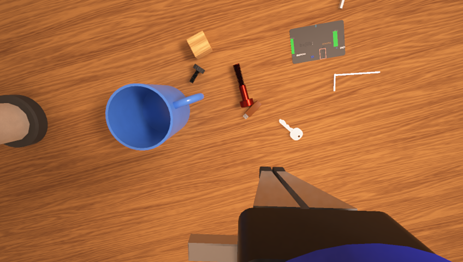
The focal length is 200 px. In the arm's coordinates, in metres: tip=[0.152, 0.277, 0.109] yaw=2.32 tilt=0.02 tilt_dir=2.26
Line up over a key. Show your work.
Key: pixel (292, 131)
Spot straight below the gripper: (249, 125)
Gap right in the picture: about 0.075 m
Gap up in the picture: about -0.009 m
Picture right, in the arm's axes = (cos(yaw), sin(yaw)) = (cos(2.32), sin(2.32)) = (-0.681, 0.732)
Picture up, in the arm's axes = (-sin(yaw), cos(yaw)) = (-0.732, -0.681)
Move = gap right * picture right + gap up * picture up = 0.075 * (-0.681, 0.732) + (-0.009) * (-0.732, -0.681) = (-0.044, 0.061) m
Target = tip + move = (0.152, 0.277) + (-0.044, 0.061) = (0.108, 0.338) m
Distance to move = sqrt((-0.044)^2 + 0.061^2) = 0.075 m
Lined up before moving (within 0.02 m)? 0.075 >= 0.02, so no
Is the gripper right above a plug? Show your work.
Plug: pixel (252, 109)
Spot straight below the gripper: (249, 125)
Gap right in the picture: about 0.003 m
Gap up in the picture: about 0.028 m
Picture right, in the arm's axes = (cos(yaw), sin(yaw)) = (cos(2.32), sin(2.32)) = (-0.681, 0.732)
Picture up, in the arm's axes = (-sin(yaw), cos(yaw)) = (-0.732, -0.681)
Move = gap right * picture right + gap up * picture up = 0.003 * (-0.681, 0.732) + 0.028 * (-0.732, -0.681) = (-0.023, -0.017) m
Target = tip + move = (0.152, 0.277) + (-0.023, -0.017) = (0.129, 0.260) m
Distance to move = sqrt((-0.023)^2 + (-0.017)^2) = 0.029 m
Lined up (within 0.02 m)? 0.029 >= 0.02, so no
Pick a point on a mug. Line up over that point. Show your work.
Mug: pixel (147, 114)
Spot straight below the gripper: (249, 125)
Gap right in the picture: about -0.178 m
Gap up in the picture: about 0.018 m
Picture right, in the arm's axes = (cos(yaw), sin(yaw)) = (cos(2.32), sin(2.32)) = (-0.681, 0.732)
Picture up, in the arm's axes = (-sin(yaw), cos(yaw)) = (-0.732, -0.681)
Move = gap right * picture right + gap up * picture up = -0.178 * (-0.681, 0.732) + 0.018 * (-0.732, -0.681) = (0.108, -0.143) m
Target = tip + move = (0.152, 0.277) + (0.108, -0.143) = (0.260, 0.134) m
Distance to move = sqrt(0.108^2 + (-0.143)^2) = 0.179 m
Lined up before moving (within 0.02 m)? 0.179 >= 0.02, so no
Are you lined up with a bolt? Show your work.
Bolt: pixel (242, 88)
Spot straight below the gripper: (249, 125)
Gap right in the picture: about -0.015 m
Gap up in the picture: about 0.065 m
Picture right, in the arm's axes = (cos(yaw), sin(yaw)) = (cos(2.32), sin(2.32)) = (-0.681, 0.732)
Picture up, in the arm's axes = (-sin(yaw), cos(yaw)) = (-0.732, -0.681)
Move = gap right * picture right + gap up * picture up = -0.015 * (-0.681, 0.732) + 0.065 * (-0.732, -0.681) = (-0.037, -0.055) m
Target = tip + move = (0.152, 0.277) + (-0.037, -0.055) = (0.115, 0.222) m
Distance to move = sqrt((-0.037)^2 + (-0.055)^2) = 0.066 m
Lined up (within 0.02 m)? 0.066 >= 0.02, so no
